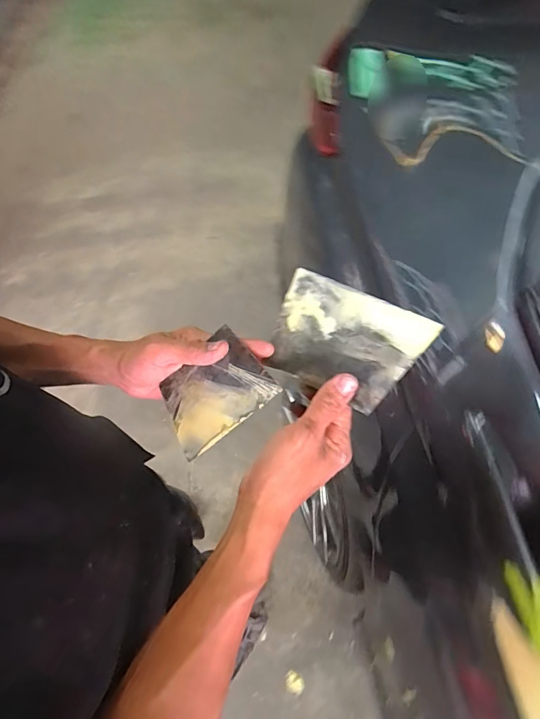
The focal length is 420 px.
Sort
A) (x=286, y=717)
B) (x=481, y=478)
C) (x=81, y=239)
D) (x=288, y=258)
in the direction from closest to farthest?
(x=481, y=478)
(x=286, y=717)
(x=288, y=258)
(x=81, y=239)

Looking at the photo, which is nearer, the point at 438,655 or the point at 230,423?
the point at 230,423

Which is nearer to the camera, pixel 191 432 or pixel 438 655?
pixel 191 432

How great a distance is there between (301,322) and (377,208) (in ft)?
3.585

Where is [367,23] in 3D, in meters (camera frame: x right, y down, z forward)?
(0.241, -0.832, 1.038)

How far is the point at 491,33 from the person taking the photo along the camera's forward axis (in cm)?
61.8

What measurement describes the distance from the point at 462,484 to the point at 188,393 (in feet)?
1.486

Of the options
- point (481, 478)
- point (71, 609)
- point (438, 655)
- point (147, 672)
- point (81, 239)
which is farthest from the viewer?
point (81, 239)

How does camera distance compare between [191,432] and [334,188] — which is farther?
[334,188]

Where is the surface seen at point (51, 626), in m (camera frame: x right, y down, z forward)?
(-0.123, 0.150, 0.236)

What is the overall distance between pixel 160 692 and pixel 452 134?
126.3 centimetres

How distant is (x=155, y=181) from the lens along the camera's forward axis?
208.3cm

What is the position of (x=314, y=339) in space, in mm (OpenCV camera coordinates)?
(41, -19, 394)

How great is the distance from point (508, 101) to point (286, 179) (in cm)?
101.7

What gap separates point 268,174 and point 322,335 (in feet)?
5.288

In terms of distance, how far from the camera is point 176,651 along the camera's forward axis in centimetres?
31.5

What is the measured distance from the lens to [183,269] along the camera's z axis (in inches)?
70.71

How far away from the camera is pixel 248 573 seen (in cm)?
33.0

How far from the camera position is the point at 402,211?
1.295 meters

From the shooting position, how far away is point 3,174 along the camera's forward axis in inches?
81.28

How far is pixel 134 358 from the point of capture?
399 mm

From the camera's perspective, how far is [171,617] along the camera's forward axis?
0.335 m

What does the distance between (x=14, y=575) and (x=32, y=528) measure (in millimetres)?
28
